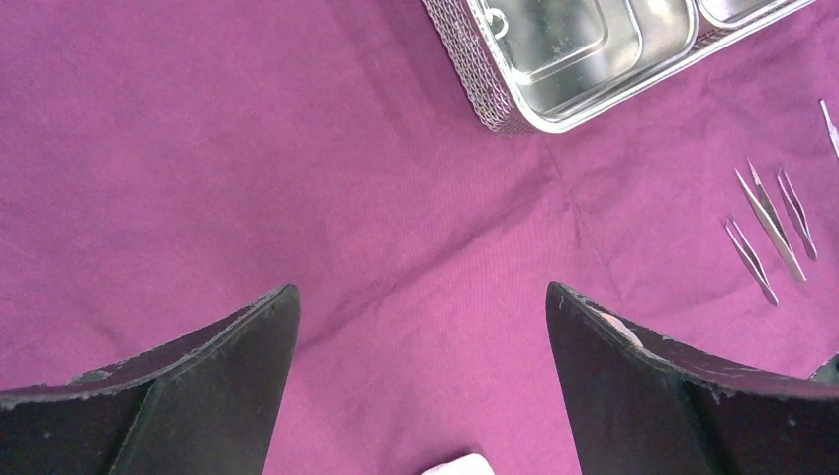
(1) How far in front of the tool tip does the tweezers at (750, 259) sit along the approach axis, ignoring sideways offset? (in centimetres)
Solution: 14.7 cm
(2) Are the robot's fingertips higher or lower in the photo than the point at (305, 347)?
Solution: higher
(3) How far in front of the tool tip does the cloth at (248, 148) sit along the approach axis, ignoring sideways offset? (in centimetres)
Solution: 13.3 cm
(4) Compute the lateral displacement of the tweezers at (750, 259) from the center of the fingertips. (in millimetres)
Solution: 297 mm to the right
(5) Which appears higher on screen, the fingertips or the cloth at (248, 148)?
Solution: the cloth at (248, 148)
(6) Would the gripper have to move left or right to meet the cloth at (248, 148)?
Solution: left
